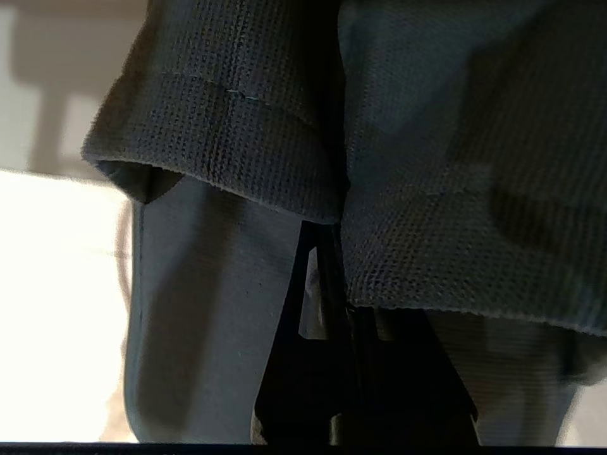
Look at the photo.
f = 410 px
Question: What is the distance between the camera and the spot at pixel (x=82, y=418)?
a. 50.4cm
b. 27.7cm
Answer: b.

Question: Give the depth of the spot at pixel (x=52, y=340) relative to the camera.
a. 47.0cm
b. 16.1cm
c. 27.5cm
Answer: c.

Question: From the camera's point of view, how much farther is the spot at pixel (x=26, y=291) than the spot at pixel (x=0, y=119)?
a. 19.0cm
b. 5.6cm
c. 10.3cm
Answer: c.

Question: What depth does the camera see the spot at pixel (x=21, y=376) at?
a. 28.4cm
b. 16.0cm
Answer: a.

